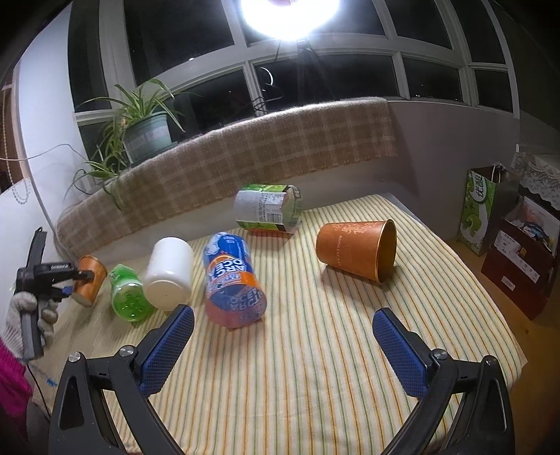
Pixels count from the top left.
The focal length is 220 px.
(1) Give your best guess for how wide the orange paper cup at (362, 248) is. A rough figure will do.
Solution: 2 inches
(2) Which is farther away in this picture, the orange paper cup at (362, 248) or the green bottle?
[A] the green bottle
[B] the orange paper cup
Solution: A
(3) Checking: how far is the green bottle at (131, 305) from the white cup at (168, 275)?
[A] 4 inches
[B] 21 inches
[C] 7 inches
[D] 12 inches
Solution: A
